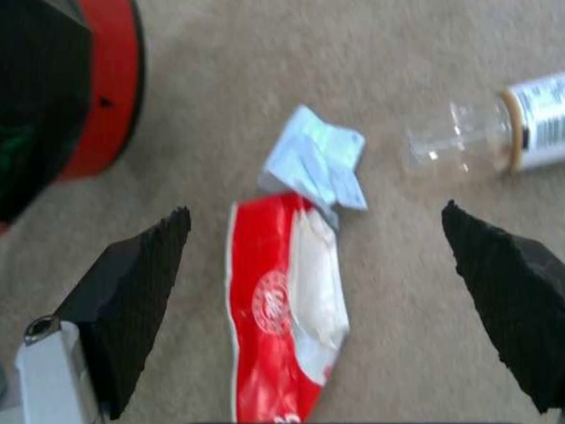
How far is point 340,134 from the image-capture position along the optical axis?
12.31 inches

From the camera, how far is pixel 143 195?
1.232 feet

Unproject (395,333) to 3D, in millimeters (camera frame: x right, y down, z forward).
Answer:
(94, 76, 255)

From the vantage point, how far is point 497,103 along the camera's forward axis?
0.807 feet

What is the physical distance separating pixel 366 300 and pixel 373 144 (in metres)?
0.118

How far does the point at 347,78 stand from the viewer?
34.3 cm

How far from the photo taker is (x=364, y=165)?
306 millimetres

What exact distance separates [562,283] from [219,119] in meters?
0.348

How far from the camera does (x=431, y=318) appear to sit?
0.250m

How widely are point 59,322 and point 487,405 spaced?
267mm

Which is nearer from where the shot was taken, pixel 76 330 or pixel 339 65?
pixel 76 330

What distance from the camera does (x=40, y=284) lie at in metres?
0.380

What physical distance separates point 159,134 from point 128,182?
0.192ft

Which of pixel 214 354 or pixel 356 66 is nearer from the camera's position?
pixel 214 354

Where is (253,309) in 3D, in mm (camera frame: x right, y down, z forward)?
(-24, 62, 264)

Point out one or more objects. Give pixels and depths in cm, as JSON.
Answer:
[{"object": "red wrapper", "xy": [280, 309], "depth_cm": 25.5}, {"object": "bluish tissue", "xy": [318, 158], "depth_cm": 28.2}]

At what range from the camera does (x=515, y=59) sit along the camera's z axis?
294mm

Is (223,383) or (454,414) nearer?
(454,414)
